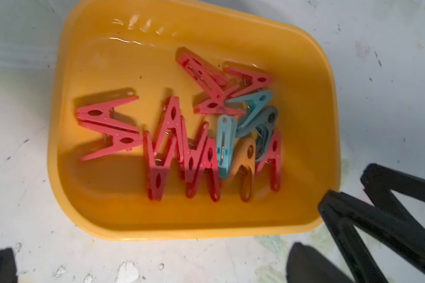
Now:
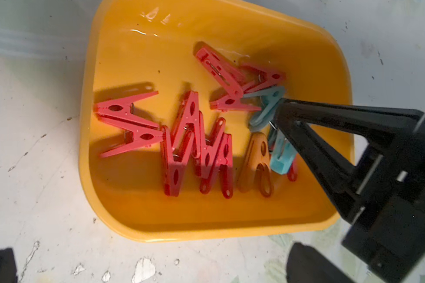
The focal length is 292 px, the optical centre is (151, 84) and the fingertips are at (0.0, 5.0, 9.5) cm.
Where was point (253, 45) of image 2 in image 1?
[236, 50]
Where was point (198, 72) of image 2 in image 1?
[181, 77]
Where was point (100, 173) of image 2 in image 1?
[80, 176]
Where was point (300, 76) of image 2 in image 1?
[286, 78]
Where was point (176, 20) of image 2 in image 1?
[154, 27]
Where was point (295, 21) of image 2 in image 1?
[276, 24]
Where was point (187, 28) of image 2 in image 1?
[166, 35]
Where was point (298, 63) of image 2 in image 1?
[283, 65]
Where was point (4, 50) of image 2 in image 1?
out of view
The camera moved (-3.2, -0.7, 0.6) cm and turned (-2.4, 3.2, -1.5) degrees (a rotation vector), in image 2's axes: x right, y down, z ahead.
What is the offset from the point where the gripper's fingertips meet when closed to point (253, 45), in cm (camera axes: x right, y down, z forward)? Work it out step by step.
In image 1: (236, 50)
Lens distortion: small
With the camera's turn undone = (236, 50) rotated by (2.4, -3.2, 1.5) degrees = (220, 40)
Disparity in x = 220 - 253 = -33 px
Pixels from centre = 220 - 151 = 69 px
Depth = (focal length * move right - pixels from centre * move ahead) / disparity = (292 * (-3.2) - 69 * 0.6) / (-33) = (-934.4 - 41.4) / (-33) = -975.8 / (-33) = 29.6 cm
Right of the camera: about 10.3 cm
Down from the camera: about -3.7 cm
From the fingertips = (right, down, depth) - fingertips = (10.3, -3.7, 29.6) - (0.0, 5.0, 9.5) = (10.3, -8.7, 20.1) cm
Between the fingers? no
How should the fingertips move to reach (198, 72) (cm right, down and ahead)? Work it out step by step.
In image 1: (181, 77)
Lens distortion: small
With the camera's turn undone = (181, 77) rotated by (2.4, -3.2, 1.5) degrees = (165, 65)
Disparity in x = 165 - 198 = -33 px
Pixels from centre = 165 - 151 = 14 px
Depth = (focal length * move right - pixels from centre * move ahead) / disparity = (292 * (-3.2) - 14 * 0.6) / (-33) = (-934.4 - 8.4) / (-33) = -942.8 / (-33) = 28.6 cm
Right of the camera = (x - centre x) * depth / focal length = (198 - 151) * 28.6 / 292 = 4.6 cm
Down from the camera = (y - centre y) * depth / focal length = (72 - 84) * 28.6 / 292 = -1.2 cm
From the fingertips = (right, down, depth) - fingertips = (4.6, -1.2, 28.6) - (0.0, 5.0, 9.5) = (4.6, -6.2, 19.1) cm
Between the fingers? no
